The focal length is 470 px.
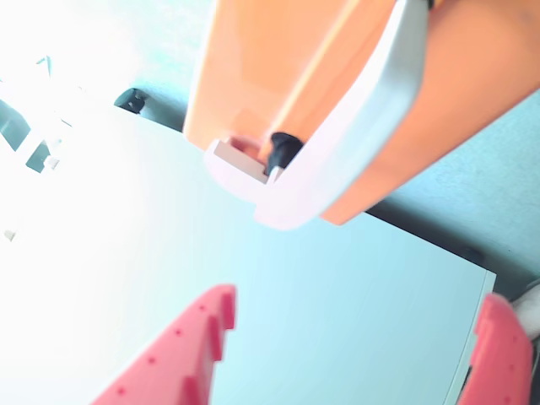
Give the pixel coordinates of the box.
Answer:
(270,67)

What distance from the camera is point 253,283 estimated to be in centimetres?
44.1

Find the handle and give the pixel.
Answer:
(364, 126)

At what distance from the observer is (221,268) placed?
0.435 metres

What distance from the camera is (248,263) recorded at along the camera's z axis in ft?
1.458

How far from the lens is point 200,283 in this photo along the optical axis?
42.7 cm
